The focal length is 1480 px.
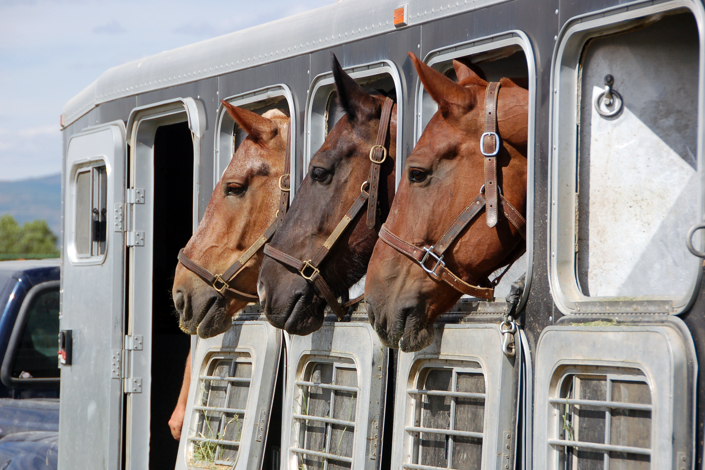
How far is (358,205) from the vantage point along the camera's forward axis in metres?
6.55

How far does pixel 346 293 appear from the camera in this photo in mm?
7062

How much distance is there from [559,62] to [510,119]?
54 centimetres

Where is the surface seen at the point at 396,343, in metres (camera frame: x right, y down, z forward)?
(0.17, 0.42, 5.70)

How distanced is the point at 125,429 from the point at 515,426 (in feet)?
14.3

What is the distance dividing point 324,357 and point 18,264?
6.53 meters

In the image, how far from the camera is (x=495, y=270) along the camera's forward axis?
588 centimetres

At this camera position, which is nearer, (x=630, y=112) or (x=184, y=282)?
(x=630, y=112)

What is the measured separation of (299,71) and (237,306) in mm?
1413

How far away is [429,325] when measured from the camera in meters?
5.66

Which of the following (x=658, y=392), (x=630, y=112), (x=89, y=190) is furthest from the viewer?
(x=89, y=190)

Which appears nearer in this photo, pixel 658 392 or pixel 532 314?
pixel 658 392

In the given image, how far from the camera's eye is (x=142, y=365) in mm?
9109

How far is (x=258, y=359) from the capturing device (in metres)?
7.43

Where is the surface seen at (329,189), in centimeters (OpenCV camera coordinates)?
(-11, -20, 670)

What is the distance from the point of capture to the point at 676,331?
166 inches

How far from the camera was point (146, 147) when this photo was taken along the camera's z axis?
9437 millimetres

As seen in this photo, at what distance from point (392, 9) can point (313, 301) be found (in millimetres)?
1344

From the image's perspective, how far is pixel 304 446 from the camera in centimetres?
680

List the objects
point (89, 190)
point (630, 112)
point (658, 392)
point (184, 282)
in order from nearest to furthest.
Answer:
point (658, 392) < point (630, 112) < point (184, 282) < point (89, 190)

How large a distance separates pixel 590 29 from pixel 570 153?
18.0 inches

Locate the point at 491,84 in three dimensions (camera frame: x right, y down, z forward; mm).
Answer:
(539, -583, 5719)

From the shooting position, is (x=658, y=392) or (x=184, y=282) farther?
(x=184, y=282)
